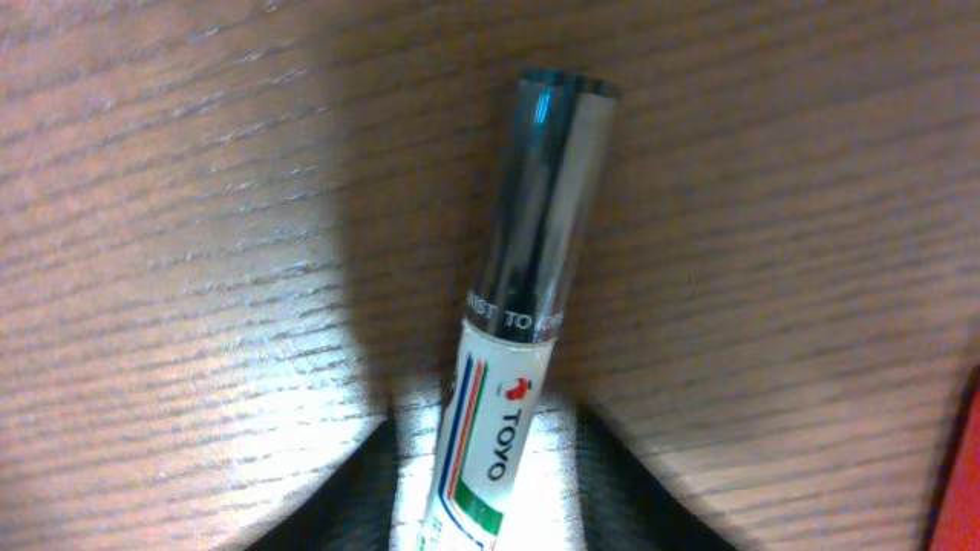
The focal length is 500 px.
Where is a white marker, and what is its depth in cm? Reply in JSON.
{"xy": [567, 101], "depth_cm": 6.6}
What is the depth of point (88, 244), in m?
0.086
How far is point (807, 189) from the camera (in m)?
0.080
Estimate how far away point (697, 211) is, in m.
0.082
